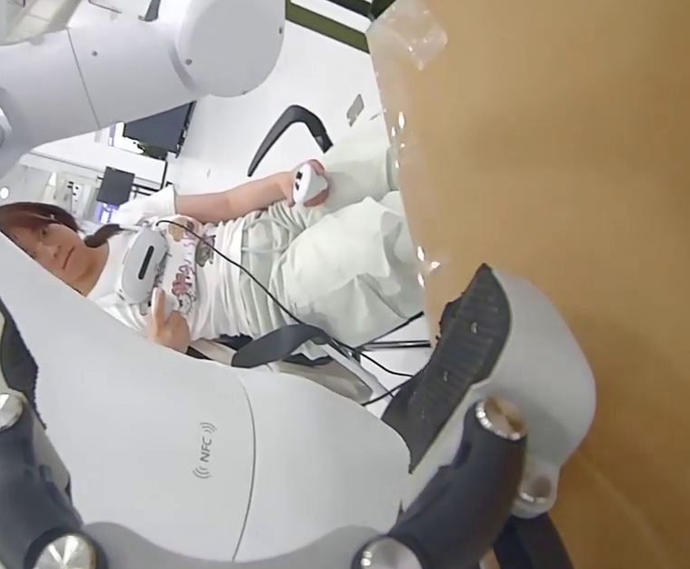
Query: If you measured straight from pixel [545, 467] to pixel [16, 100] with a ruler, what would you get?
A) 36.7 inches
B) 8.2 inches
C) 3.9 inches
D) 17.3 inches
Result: D
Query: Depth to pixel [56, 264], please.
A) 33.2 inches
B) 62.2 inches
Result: A
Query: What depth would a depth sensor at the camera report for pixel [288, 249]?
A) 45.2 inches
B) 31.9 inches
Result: B
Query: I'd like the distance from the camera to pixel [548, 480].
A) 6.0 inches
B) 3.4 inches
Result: B
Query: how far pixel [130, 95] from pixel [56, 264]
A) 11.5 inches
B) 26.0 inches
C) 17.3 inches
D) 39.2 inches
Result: B
